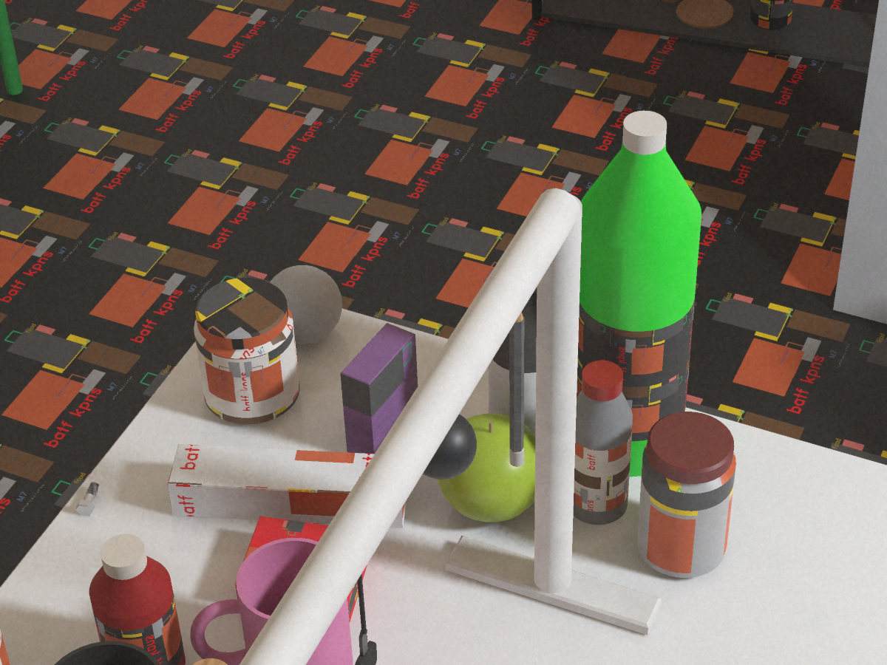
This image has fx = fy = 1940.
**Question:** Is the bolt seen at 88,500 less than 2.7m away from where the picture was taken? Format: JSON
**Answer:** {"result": true}

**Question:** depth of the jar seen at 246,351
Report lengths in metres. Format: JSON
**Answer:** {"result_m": 1.52}

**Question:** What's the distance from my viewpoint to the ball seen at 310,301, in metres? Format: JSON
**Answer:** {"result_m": 1.60}

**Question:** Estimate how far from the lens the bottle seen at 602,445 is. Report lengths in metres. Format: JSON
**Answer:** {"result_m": 1.43}

